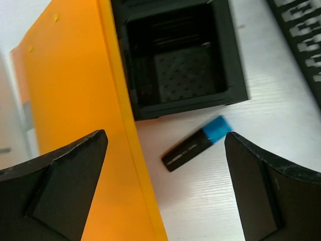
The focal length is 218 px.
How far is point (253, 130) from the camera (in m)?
0.29
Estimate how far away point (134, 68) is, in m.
0.19
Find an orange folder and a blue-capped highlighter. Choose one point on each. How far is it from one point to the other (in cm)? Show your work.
Orange folder: at (71, 103), depth ~ 22.8 cm
Blue-capped highlighter: at (196, 150), depth ~ 29.1 cm
Difference in the image plane ~ 15.1 cm
Depth difference = 29.1 - 22.8 = 6.3 cm
Total distance = sqrt(difference in the image plane**2 + depth difference**2) = sqrt(15.1**2 + 6.3**2) = 16.4 cm
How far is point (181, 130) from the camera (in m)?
0.31
